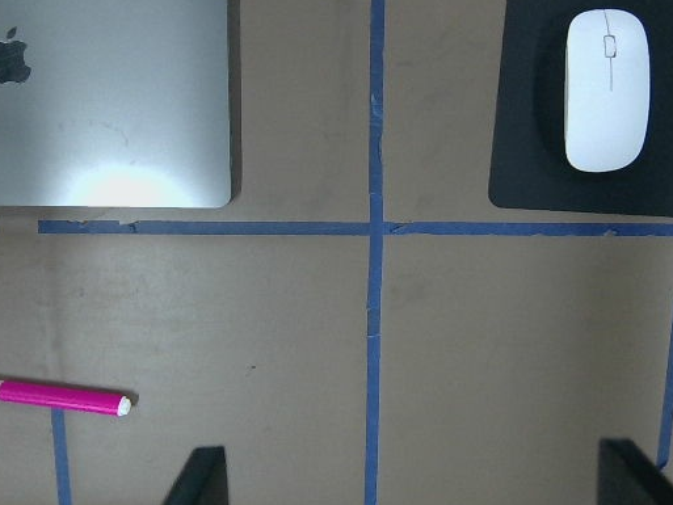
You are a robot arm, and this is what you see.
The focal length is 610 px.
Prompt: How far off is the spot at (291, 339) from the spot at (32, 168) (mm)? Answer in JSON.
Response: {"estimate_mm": 226}

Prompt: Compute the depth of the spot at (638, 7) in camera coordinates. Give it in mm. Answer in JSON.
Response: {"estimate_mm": 416}

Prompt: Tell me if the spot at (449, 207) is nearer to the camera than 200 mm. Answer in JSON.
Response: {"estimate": false}

